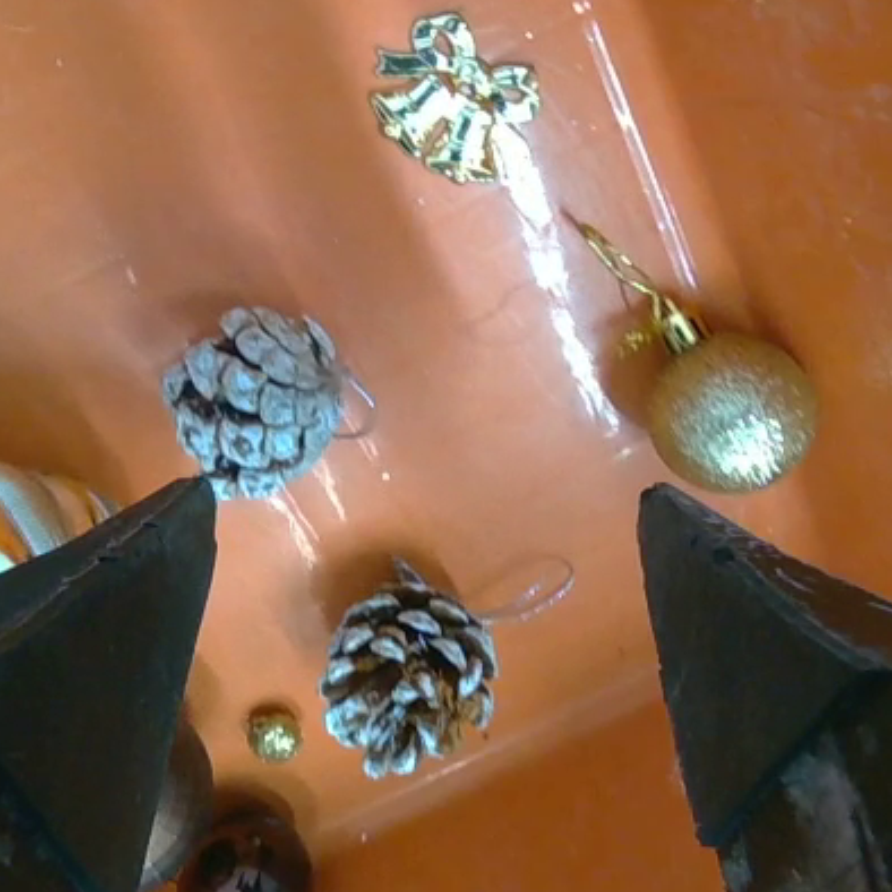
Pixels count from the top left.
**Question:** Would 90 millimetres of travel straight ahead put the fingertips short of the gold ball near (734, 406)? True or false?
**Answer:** false

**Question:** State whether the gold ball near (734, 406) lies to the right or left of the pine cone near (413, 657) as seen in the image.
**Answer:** right

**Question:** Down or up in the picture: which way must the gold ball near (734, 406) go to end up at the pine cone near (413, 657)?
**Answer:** down

